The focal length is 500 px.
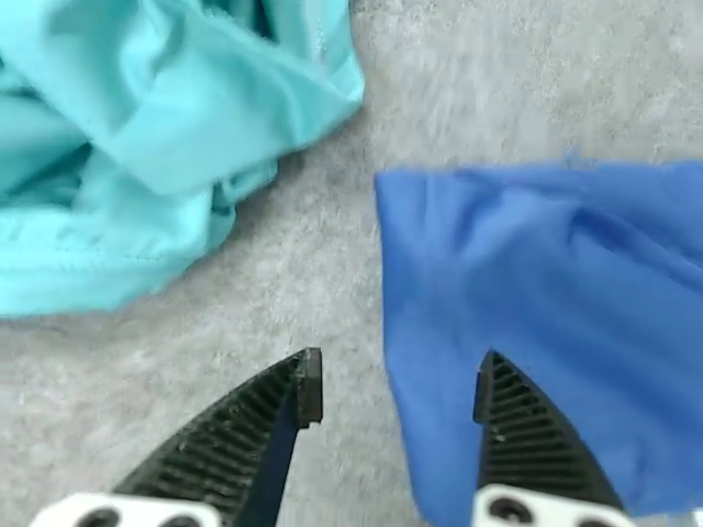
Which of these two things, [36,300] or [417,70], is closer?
[36,300]

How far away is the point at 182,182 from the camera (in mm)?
162

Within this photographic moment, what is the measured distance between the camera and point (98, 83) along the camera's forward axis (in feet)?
0.47

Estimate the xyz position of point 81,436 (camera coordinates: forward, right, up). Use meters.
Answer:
(0.207, -0.106, -0.073)

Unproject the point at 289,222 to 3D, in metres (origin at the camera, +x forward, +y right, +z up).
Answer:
(0.206, -0.020, 0.015)

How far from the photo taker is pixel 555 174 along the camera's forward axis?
205 mm

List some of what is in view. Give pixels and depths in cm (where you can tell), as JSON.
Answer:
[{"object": "crumpled teal shirt", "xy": [143, 133], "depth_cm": 15.0}, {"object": "blue shirt", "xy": [549, 286]}]

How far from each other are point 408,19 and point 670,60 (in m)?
0.11

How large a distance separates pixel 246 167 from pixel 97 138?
46 mm

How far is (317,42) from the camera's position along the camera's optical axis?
17.5 cm

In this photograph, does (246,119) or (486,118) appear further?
(486,118)

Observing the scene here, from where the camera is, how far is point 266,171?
0.18 metres

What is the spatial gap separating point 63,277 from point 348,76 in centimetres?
12.0

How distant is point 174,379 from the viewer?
0.21 meters

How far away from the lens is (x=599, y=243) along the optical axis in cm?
16.6

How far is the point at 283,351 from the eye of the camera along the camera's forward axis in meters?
0.21

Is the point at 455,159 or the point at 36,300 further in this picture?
the point at 455,159

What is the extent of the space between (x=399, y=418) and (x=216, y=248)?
0.10m
